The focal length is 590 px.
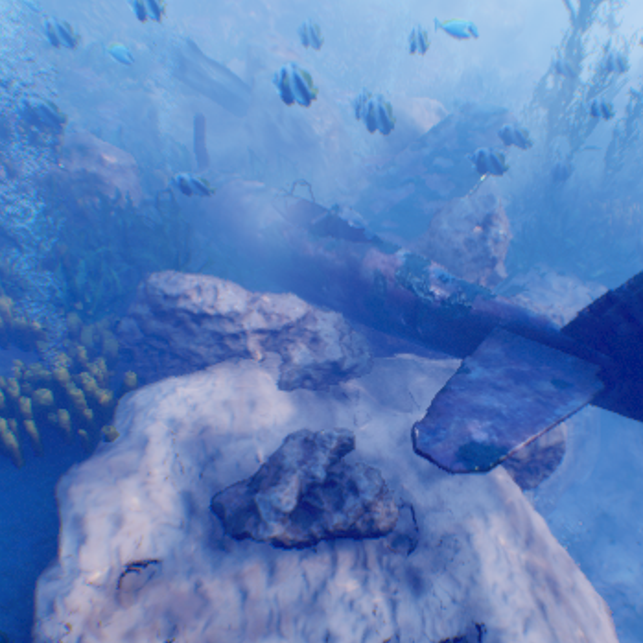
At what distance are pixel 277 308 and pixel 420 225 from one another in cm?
464

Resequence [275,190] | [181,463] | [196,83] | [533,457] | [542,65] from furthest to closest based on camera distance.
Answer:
1. [542,65]
2. [196,83]
3. [275,190]
4. [533,457]
5. [181,463]

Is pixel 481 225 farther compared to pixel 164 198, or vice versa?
pixel 164 198

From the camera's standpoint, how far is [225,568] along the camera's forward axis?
5808 mm

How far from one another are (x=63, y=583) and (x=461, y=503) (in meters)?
3.81

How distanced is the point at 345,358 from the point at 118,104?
42.9ft

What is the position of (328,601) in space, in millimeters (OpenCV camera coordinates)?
(93, 2722, 5549)

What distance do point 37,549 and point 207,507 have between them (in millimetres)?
1721

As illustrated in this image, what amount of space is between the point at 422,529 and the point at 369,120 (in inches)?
275

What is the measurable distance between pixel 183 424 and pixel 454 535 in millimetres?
3306

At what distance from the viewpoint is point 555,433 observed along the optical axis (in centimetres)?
750

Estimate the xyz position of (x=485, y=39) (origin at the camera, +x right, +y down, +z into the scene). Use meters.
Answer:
(9.16, -15.20, 32.48)

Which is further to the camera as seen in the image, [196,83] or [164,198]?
[196,83]

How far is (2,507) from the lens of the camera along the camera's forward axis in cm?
675

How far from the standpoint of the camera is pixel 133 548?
5.59 m

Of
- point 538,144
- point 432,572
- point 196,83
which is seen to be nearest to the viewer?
point 432,572

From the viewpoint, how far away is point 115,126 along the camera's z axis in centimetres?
1790

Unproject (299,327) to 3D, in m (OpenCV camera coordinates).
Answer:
(-0.24, 0.11, 8.35)

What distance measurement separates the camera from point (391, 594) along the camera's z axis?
5.54 meters

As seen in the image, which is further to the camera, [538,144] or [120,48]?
[538,144]

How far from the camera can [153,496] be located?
6041 mm

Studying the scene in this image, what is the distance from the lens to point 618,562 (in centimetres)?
1297

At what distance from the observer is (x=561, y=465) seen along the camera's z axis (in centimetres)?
1184
